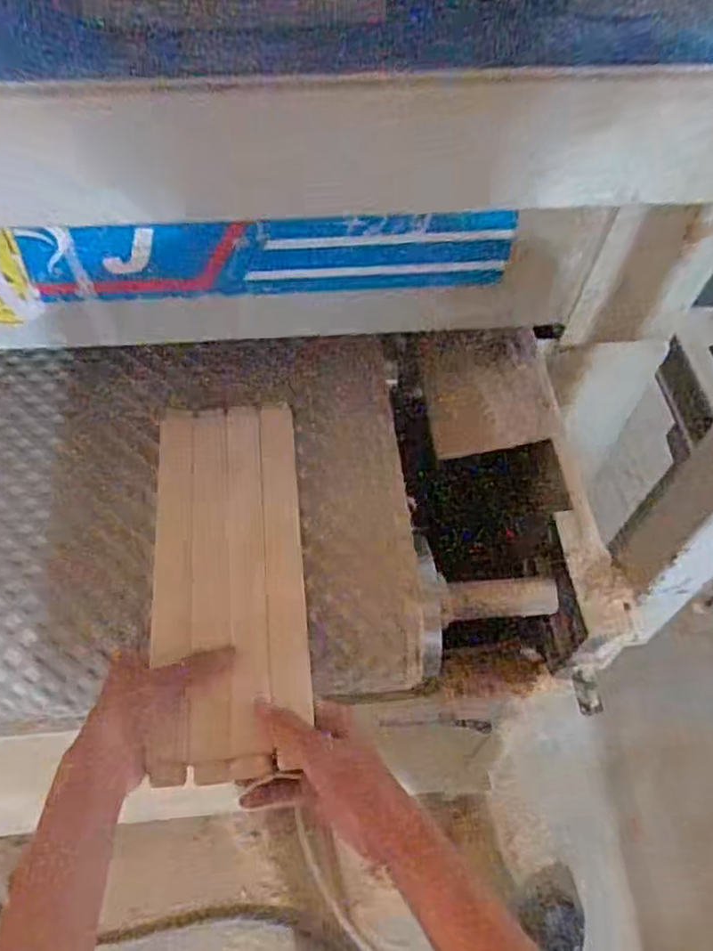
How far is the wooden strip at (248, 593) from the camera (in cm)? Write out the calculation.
Endpoints: (245, 408), (252, 777)
True size ≈ 30.6 cm
Apparent size = √((252 - 245)² + (777 - 408)²) = 369 px
Focal length ≈ 710 px
Distance from the camera = focal length × true size / apparent size = 710 × 30.6 / 369 = 58.9 cm
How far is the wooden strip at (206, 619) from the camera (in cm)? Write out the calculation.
Endpoints: (213, 410), (208, 784)
True size ≈ 30.7 cm
Apparent size = √((213 - 208)² + (784 - 410)²) = 374 px
Distance from the camera = focal length × true size / apparent size = 710 × 30.7 / 374 = 58.3 cm
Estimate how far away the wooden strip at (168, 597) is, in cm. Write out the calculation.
Endpoints: (175, 410), (166, 786)
True size ≈ 30.7 cm
Apparent size = √((175 - 166)² + (786 - 410)²) = 376 px
Distance from the camera = focal length × true size / apparent size = 710 × 30.7 / 376 = 58.0 cm
